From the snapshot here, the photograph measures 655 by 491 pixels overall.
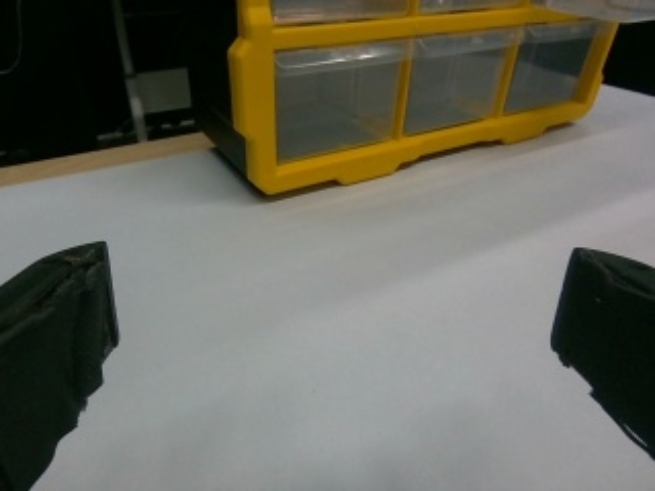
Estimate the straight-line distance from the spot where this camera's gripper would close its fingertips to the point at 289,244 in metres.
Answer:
0.184

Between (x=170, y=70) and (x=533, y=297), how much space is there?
1641 millimetres

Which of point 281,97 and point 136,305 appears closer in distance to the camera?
point 136,305

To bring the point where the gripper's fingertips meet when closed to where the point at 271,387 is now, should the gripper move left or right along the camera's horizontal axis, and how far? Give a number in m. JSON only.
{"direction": "left", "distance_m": 0.026}

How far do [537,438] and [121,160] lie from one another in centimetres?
40.2

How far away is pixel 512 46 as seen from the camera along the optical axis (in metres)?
0.403

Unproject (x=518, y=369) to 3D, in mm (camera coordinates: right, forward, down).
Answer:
(91, 220, 59)

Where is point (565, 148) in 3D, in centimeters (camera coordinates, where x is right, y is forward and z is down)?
(23.3, 45.5, -9.6)

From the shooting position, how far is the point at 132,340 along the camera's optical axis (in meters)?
0.218

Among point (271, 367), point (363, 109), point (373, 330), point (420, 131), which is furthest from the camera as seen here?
point (420, 131)

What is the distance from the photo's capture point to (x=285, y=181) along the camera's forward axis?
333 mm

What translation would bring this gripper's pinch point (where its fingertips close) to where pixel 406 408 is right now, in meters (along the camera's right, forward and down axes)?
(0.033, 0.083, 0.064)

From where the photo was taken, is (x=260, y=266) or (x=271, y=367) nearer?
(x=271, y=367)

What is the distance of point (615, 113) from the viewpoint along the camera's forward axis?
0.545 metres

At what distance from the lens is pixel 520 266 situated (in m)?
0.288

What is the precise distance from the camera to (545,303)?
0.260 m

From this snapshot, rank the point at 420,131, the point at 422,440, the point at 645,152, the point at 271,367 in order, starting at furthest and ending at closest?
the point at 645,152 > the point at 420,131 > the point at 271,367 > the point at 422,440

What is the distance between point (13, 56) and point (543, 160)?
4.733 feet

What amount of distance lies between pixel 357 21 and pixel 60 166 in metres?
0.302

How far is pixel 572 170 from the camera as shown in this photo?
1.348 feet

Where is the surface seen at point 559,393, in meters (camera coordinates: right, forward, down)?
(0.105, 0.210, 0.068)

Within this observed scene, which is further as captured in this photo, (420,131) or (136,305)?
(420,131)

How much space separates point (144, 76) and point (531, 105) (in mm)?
1471

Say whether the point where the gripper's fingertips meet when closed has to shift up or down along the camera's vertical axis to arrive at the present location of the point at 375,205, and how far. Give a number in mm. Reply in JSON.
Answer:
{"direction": "up", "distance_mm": 38}

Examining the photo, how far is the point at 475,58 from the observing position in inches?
15.49

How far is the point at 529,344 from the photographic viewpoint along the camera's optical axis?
0.234 metres

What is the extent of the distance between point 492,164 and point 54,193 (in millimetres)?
376
